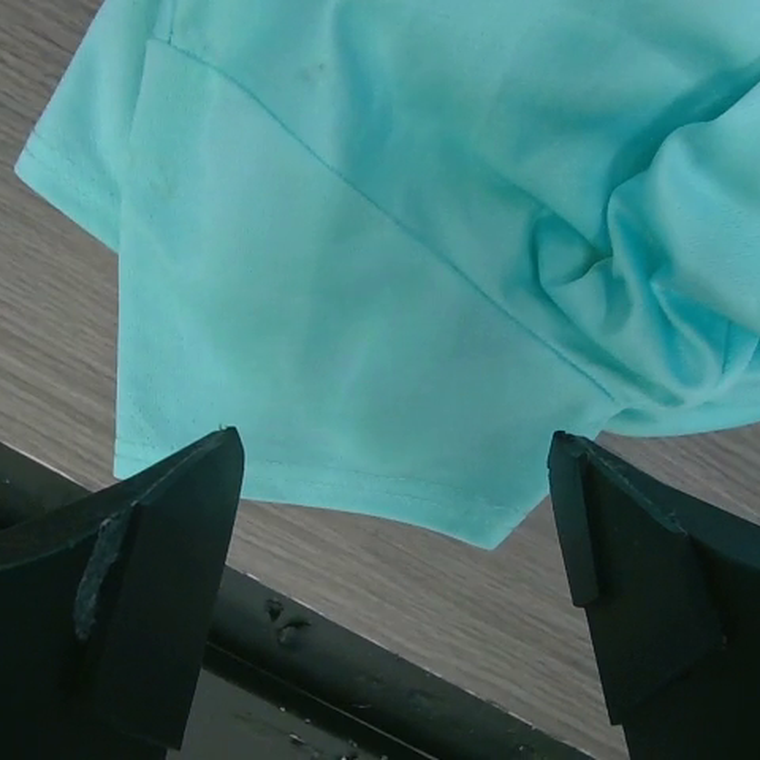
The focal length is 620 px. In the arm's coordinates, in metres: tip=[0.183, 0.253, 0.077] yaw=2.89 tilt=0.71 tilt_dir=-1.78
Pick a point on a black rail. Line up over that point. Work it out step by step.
Black rail: at (296, 632)
Where the gripper would land: (405, 408)
Gap right in the picture ~ -0.042 m
Gap up in the picture ~ -0.090 m
Picture right, in the arm's axes = (cos(yaw), sin(yaw)) = (cos(2.89), sin(2.89)) = (-0.969, 0.249)
Picture up, in the arm's axes = (-sin(yaw), cos(yaw)) = (-0.249, -0.969)
Move = gap right * picture right + gap up * picture up = -0.042 * (-0.969, 0.249) + (-0.090) * (-0.249, -0.969) = (0.063, 0.077) m
Goal = tip + move = (0.183, 0.253) + (0.063, 0.077) = (0.246, 0.330) m
Distance to move = sqrt(0.063**2 + 0.077**2) = 0.099 m
Lined up before the move (within 0.02 m)? 0.099 >= 0.02, so no
